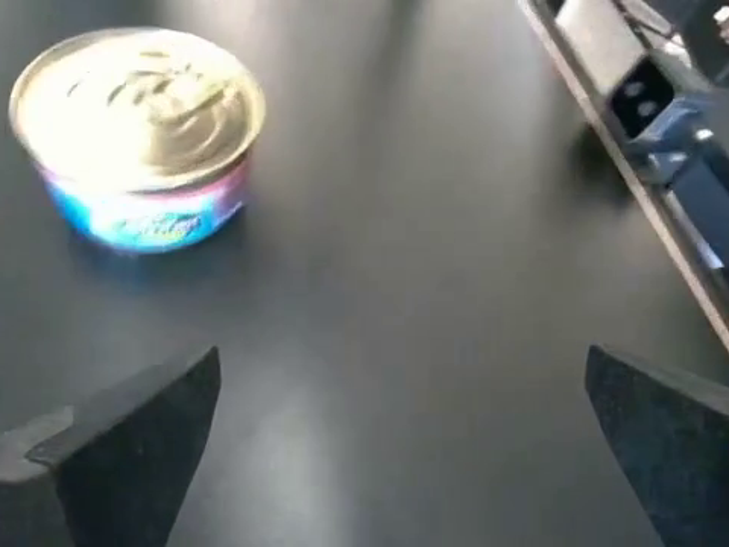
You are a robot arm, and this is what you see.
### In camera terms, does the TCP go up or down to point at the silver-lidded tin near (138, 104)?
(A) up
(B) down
(A) up

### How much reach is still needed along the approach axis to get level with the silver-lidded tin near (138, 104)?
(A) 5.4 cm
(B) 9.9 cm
(B) 9.9 cm

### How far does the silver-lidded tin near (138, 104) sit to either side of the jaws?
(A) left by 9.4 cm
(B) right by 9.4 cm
(A) left by 9.4 cm

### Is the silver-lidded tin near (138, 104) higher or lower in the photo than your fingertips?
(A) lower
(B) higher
(B) higher

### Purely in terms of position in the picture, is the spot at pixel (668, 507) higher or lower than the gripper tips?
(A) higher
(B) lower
(B) lower

